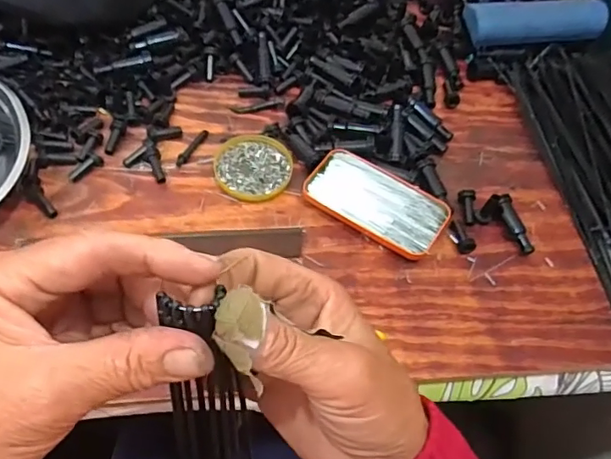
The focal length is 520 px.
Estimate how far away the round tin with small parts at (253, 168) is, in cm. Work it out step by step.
Edges: (213, 168), (293, 168)
Physical span ≈ 8.7 cm
Span in the image = 293 - 213 = 80 px
Distance from the camera = focal length · physical span / span in the image = 520 · 8.7 / 80 = 56.5 cm
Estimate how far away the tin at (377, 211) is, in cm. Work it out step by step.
Edges: (315, 169), (438, 238)
Physical span ≈ 14.7 cm
Span in the image = √((438 - 315)² + (238 - 169)²) = 141 px
Distance from the camera = focal length · physical span / span in the image = 520 · 14.7 / 141 = 54.2 cm
